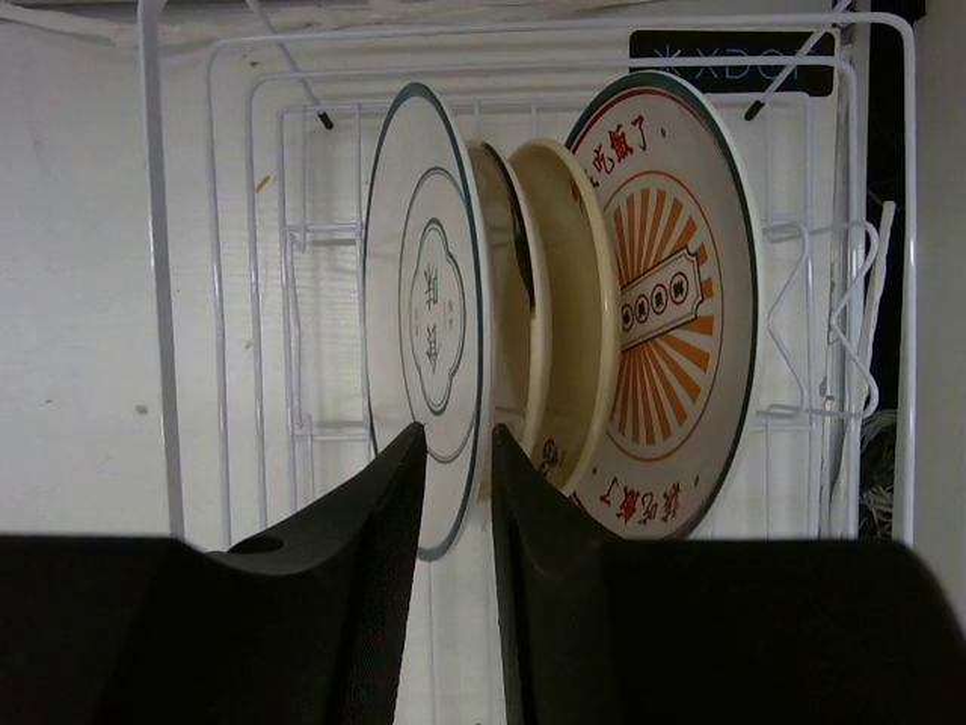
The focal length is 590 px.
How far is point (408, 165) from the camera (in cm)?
22.9
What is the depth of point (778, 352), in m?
0.329
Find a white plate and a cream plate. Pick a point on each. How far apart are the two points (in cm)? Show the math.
White plate: pixel (652, 144), depth ≈ 21.5 cm
Cream plate: pixel (581, 271), depth ≈ 19.4 cm
Difference across the image ≈ 5.8 cm
Depth difference = 21.5 - 19.4 = 2.1 cm
Straight-line distance = sqrt(difference across the image^2 + depth difference^2) = sqrt(5.8^2 + 2.1^2) = 6.2 cm
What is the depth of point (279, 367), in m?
0.337
